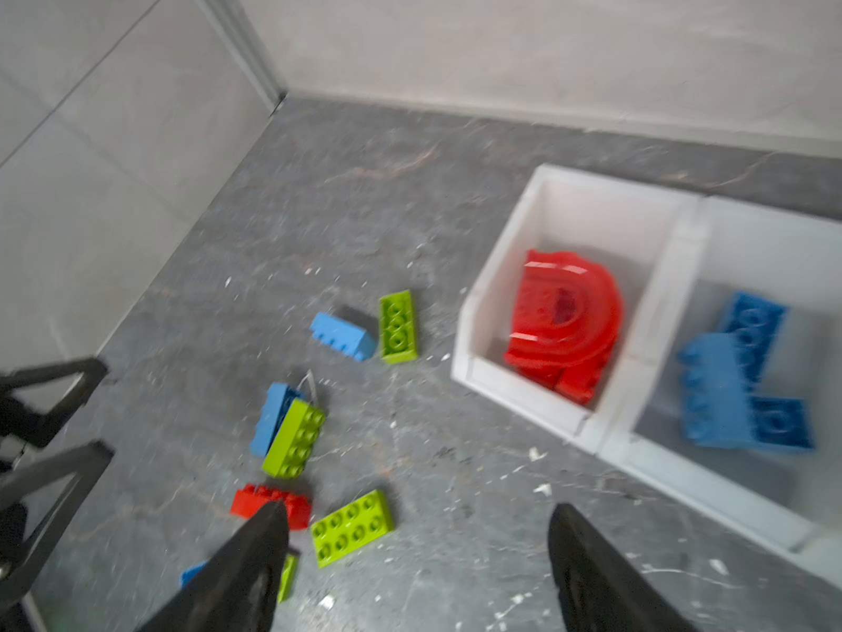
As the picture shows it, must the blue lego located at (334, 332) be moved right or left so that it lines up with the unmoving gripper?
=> Right.
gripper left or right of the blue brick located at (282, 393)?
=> Right.
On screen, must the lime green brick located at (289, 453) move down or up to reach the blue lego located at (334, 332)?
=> Up.
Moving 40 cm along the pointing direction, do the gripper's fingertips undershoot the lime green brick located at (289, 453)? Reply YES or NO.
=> NO.
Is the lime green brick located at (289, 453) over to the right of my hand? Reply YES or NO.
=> NO.
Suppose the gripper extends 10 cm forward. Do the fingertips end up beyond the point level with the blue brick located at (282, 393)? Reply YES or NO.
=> NO.
